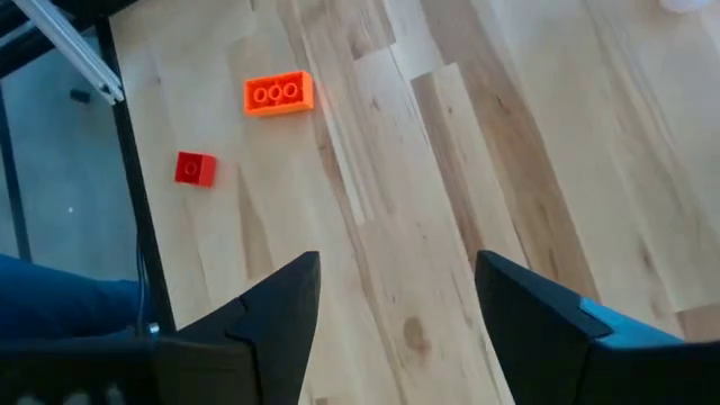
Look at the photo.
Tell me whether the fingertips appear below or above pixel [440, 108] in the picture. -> below
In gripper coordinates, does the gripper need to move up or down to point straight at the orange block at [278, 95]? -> up
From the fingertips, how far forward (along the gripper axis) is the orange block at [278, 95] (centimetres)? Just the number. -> 27.7
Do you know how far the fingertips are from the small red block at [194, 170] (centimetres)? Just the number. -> 32.3
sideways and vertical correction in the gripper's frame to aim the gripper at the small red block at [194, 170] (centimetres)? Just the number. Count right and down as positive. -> [-18.6, 4.2]
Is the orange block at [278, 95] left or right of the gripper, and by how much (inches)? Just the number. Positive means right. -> -3.9
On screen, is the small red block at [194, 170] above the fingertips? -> yes
